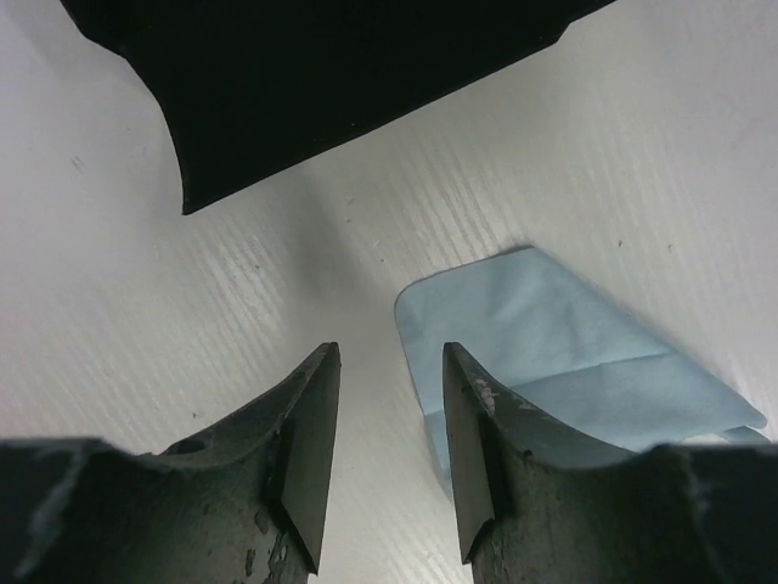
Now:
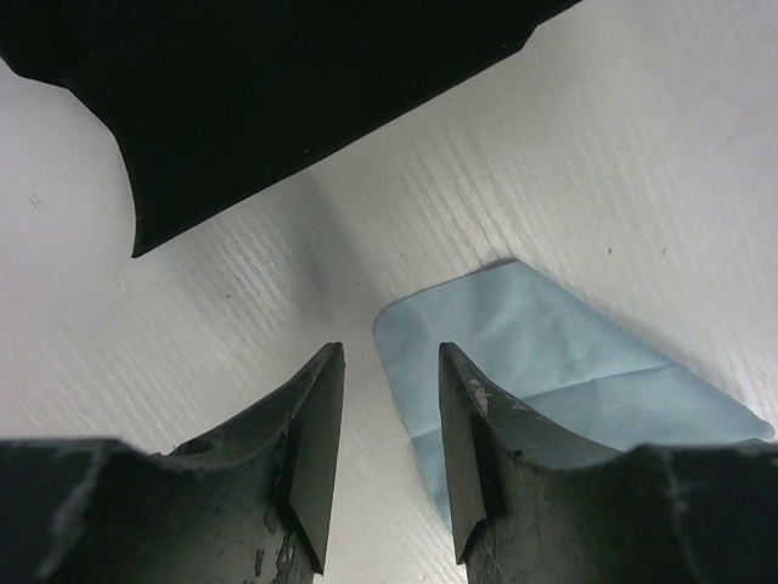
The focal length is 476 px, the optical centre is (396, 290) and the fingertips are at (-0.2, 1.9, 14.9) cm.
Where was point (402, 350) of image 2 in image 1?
[421, 327]
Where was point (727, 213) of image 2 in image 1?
[729, 213]
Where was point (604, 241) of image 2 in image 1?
[615, 233]
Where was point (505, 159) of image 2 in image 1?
[527, 152]
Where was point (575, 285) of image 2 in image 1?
[587, 273]
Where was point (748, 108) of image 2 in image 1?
[751, 116]
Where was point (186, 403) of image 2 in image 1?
[210, 370]
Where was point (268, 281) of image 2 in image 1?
[295, 256]
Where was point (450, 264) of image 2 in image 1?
[470, 248]
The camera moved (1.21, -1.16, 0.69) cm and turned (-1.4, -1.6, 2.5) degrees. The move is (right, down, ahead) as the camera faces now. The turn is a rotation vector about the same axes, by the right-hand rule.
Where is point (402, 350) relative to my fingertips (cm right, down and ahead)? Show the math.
Match in image 1: (421, 327)
Lens distortion: small
Without the rotation = (421, 327) rotated by (1.4, 1.6, -2.5) degrees = (436, 314)
Parallax in y = 314 − 350 = -36 px
Pixels from centre = 314 − 290 = 24 px
Depth = (focal length × move down − pixels from centre × move ahead) / parallax = (476 × (-1.16) − 24 × 0.69) / (-36) = (-552.16 − 16.56) / (-36) = -568.72 / (-36) = 15.8 cm
Right of the camera = (x − centre x) × depth / focal length = (402 − 396) × 15.8 / 476 = 0.2 cm
Down from the camera = (y − centre y) × depth / focal length = (350 − 290) × 15.8 / 476 = 2.0 cm
Offset = (right, down, depth) − fingertips = (0.2, 2.0, 15.8) − (-0.2, 1.9, 14.9) = (0.4, 0.1, 0.9) cm
Between the fingers? maybe
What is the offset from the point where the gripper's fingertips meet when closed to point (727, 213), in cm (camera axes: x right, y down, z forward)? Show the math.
Match in image 1: (729, 213)
Lens distortion: small
Without the rotation = (729, 213) rotated by (1.4, 1.6, -2.5) degrees = (747, 184)
Parallax in y = 184 − 213 = -29 px
Pixels from centre = 184 − 290 = -106 px
Depth = (focal length × move down − pixels from centre × move ahead) / parallax = (476 × (-1.16) − (-106) × 0.69) / (-29) = (-552.16 − (-73.14)) / (-29) = -479.02 / (-29) = 16.5 cm
Right of the camera = (x − centre x) × depth / focal length = (727 − 396) × 16.5 / 476 = 11.5 cm
Down from the camera = (y − centre y) × depth / focal length = (213 − 290) × 16.5 / 476 = -2.7 cm
Offset = (right, down, depth) − fingertips = (11.5, -2.7, 16.5) − (-0.2, 1.9, 14.9) = (11.7, -4.6, 1.6) cm
Between the fingers? no
